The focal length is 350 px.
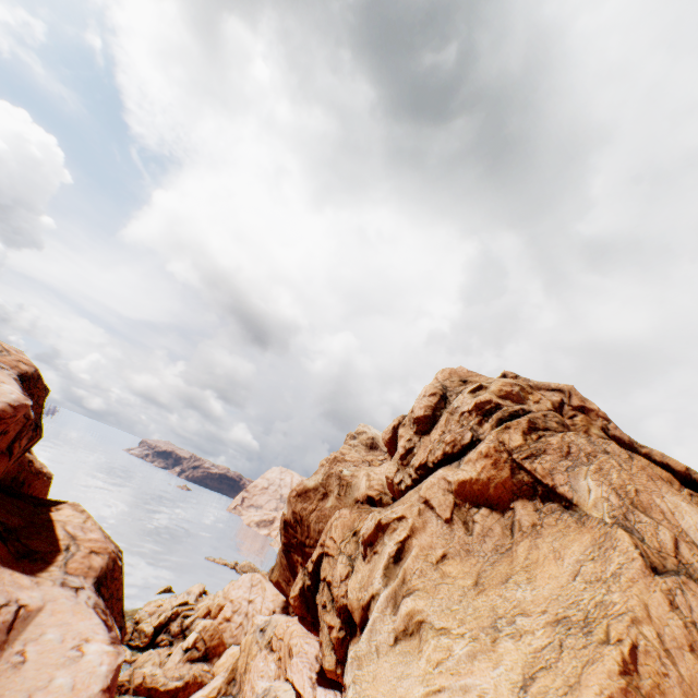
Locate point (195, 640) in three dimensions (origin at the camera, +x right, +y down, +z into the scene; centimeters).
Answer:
(-1652, 3145, 3762)

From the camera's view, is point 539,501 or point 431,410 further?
point 431,410

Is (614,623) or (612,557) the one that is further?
(612,557)

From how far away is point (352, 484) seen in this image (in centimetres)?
3397

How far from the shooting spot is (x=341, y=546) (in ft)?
71.5

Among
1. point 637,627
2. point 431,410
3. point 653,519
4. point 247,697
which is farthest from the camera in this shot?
point 247,697

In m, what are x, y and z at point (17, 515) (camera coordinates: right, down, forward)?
(-19.83, 9.96, 20.91)

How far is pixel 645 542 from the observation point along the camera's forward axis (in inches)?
670

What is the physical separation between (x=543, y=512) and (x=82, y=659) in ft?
77.6

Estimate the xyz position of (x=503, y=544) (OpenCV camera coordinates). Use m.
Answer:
(8.12, 10.30, 18.36)

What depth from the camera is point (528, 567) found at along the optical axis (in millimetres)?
16578

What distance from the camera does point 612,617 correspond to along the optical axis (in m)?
13.6

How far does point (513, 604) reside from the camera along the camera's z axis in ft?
49.4

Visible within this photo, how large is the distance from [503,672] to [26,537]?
82.2ft

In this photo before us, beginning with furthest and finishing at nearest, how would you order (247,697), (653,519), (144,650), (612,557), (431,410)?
(144,650)
(247,697)
(431,410)
(653,519)
(612,557)

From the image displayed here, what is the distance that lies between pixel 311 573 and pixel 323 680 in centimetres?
643

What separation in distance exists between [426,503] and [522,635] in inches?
278

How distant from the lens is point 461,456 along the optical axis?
73.8 feet

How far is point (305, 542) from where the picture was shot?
34719 mm

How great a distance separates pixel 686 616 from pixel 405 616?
11304 mm

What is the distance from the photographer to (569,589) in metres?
15.1

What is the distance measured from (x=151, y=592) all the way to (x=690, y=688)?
67289mm

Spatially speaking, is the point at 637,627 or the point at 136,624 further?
the point at 136,624
